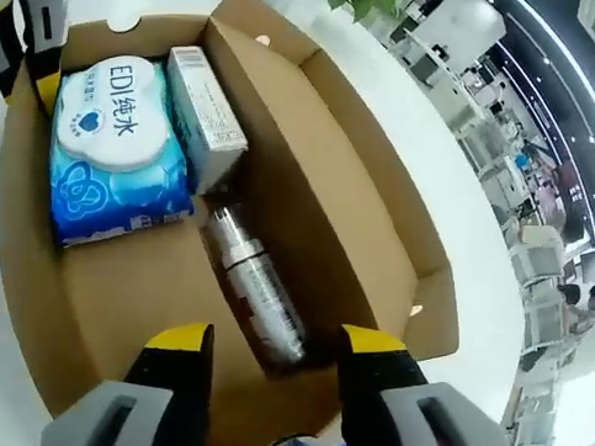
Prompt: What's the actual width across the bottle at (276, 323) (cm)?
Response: 3.0

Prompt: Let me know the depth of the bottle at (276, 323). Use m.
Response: 0.156

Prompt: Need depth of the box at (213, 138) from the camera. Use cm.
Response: 15.2

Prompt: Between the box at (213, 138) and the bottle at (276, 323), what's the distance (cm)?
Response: 12.2

